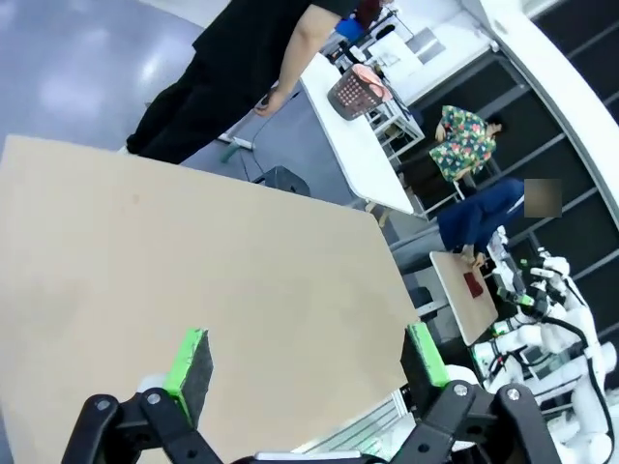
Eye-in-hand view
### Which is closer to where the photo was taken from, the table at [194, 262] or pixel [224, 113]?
The table at [194, 262] is nearer the lens.

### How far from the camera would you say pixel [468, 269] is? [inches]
96.1 in, roughly.

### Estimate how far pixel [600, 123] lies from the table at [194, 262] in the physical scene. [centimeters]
It comes to 438.1 cm.

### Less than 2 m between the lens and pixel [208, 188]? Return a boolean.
true

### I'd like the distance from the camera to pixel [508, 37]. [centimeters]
That's 328.2 cm.

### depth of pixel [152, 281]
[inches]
20.6 in from the camera.

